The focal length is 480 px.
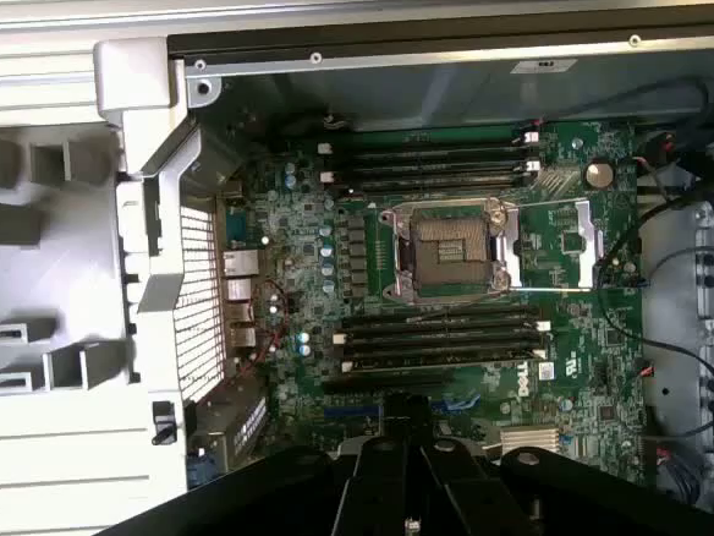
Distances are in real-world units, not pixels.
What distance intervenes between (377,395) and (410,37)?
0.253 m

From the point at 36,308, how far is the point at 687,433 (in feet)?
1.657

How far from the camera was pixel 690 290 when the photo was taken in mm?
377

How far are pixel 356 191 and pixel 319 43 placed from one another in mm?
158

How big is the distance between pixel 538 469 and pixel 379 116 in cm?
27.2

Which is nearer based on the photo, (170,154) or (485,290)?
(170,154)

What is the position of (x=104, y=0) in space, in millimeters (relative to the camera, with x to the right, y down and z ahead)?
(-192, -204, 368)

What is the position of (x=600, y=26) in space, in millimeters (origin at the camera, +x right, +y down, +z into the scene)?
(105, -104, 206)

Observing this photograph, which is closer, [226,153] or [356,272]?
[226,153]

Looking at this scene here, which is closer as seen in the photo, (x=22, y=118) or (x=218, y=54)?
(x=218, y=54)

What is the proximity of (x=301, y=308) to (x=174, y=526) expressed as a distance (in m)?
0.286

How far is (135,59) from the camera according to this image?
20.7 centimetres

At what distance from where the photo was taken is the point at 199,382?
278mm

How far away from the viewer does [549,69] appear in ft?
0.833

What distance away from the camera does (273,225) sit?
36.4 cm

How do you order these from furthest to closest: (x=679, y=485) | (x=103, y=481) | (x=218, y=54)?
(x=103, y=481)
(x=679, y=485)
(x=218, y=54)

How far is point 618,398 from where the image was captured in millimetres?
364

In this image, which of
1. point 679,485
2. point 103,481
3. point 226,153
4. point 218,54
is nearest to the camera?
point 218,54

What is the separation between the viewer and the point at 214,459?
0.813ft

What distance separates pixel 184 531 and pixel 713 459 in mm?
378

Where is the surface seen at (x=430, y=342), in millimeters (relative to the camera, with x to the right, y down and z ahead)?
(56, 56, 361)

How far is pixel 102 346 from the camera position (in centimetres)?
35.6

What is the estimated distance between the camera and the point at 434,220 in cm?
35.8
